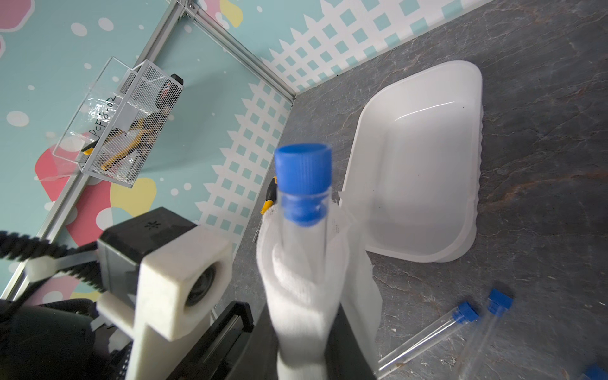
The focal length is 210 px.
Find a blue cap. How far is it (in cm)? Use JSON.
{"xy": [501, 302], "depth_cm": 20.2}
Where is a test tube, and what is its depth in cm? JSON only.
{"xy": [461, 315], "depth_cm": 22.1}
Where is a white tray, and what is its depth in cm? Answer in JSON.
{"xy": [410, 187], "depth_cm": 32.0}
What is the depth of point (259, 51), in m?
0.71
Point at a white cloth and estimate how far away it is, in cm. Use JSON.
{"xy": [296, 309], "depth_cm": 6.5}
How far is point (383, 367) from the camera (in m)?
0.26
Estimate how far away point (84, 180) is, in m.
0.49
